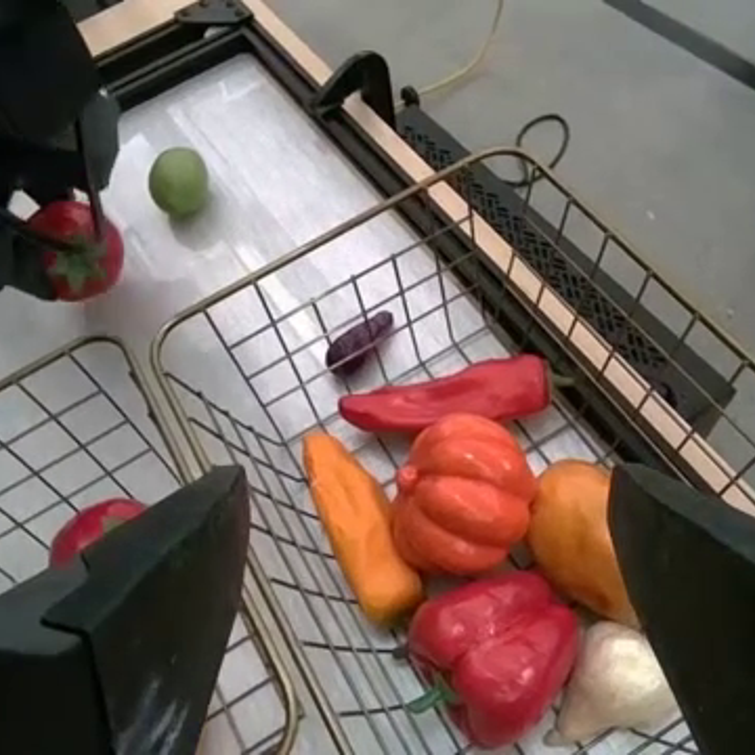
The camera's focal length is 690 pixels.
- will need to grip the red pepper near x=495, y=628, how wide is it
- 7.0 cm
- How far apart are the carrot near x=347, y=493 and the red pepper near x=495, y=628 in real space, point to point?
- 11.3 cm
